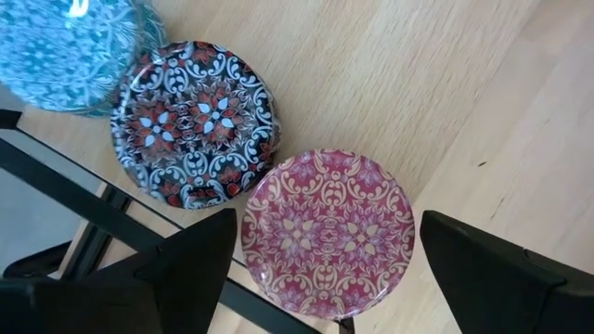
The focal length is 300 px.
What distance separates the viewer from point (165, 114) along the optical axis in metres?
0.108

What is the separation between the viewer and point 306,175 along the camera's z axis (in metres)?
0.107

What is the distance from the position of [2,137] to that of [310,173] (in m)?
0.138

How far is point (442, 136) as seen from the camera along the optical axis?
14.2 centimetres

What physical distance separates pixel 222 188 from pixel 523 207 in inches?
11.52

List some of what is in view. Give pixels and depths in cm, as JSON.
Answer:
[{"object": "round dark speckled holder", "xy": [194, 121], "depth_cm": 10.8}, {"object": "round blue patterned holder", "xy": [69, 51], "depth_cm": 10.5}]

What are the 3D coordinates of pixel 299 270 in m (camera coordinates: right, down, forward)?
(0.000, 0.036, 0.107)

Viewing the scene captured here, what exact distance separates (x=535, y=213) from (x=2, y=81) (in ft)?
1.232

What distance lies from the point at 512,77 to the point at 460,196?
118 millimetres

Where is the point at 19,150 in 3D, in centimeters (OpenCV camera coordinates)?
(-11.9, -0.8, 12.6)

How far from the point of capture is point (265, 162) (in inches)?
4.40

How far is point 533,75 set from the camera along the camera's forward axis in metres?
0.270

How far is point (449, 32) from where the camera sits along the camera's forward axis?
5.48 inches

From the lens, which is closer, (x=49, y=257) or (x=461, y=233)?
(x=461, y=233)

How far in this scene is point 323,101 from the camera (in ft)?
0.477

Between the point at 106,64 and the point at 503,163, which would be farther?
the point at 503,163

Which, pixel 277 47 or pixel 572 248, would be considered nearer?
pixel 277 47

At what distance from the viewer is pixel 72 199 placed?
12.0 cm
